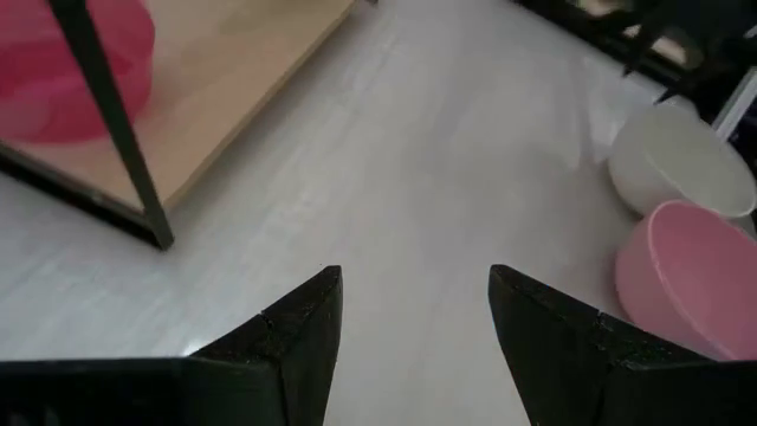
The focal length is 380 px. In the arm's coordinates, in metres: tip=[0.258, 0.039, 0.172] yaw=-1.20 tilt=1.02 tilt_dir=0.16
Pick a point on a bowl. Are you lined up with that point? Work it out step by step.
Bowl: at (687, 256)
Going straight down, the gripper lands at: (313, 399)
Error right in the image ≈ 0.348 m
Error up in the image ≈ 0.138 m
Image right, in the arm's axes = (cos(yaw), sin(yaw)) = (cos(-1.20), sin(-1.20)) = (0.362, -0.932)
Image up, in the arm's axes = (-sin(yaw), cos(yaw)) = (0.932, 0.362)
Move = error right × image right + error up × image up = 0.348 × (0.362, -0.932) + 0.138 × (0.932, 0.362) = (0.255, -0.274) m
Goal = tip + move = (0.258, 0.039) + (0.255, -0.274) = (0.513, -0.235) m
Length of the move = √(0.255² + (-0.274)²) = 0.374 m
Lined up (within 0.02 m)? 0.374 ≥ 0.02, so no
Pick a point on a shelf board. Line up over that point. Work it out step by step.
Shelf board: at (234, 45)
Going straight down, the gripper lands at: (313, 399)
Error right in the image ≈ -0.101 m
Error up in the image ≈ 0.243 m
Image right, in the arm's axes = (cos(yaw), sin(yaw)) = (cos(-1.20), sin(-1.20)) = (0.362, -0.932)
Image up, in the arm's axes = (-sin(yaw), cos(yaw)) = (0.932, 0.362)
Move = error right × image right + error up × image up = -0.101 × (0.362, -0.932) + 0.243 × (0.932, 0.362) = (0.190, 0.182) m
Goal = tip + move = (0.258, 0.039) + (0.190, 0.182) = (0.448, 0.221) m
Length of the move = √(0.190² + 0.182²) = 0.263 m
Already lined up (within 0.02 m)? 0.263 ≥ 0.02, so no
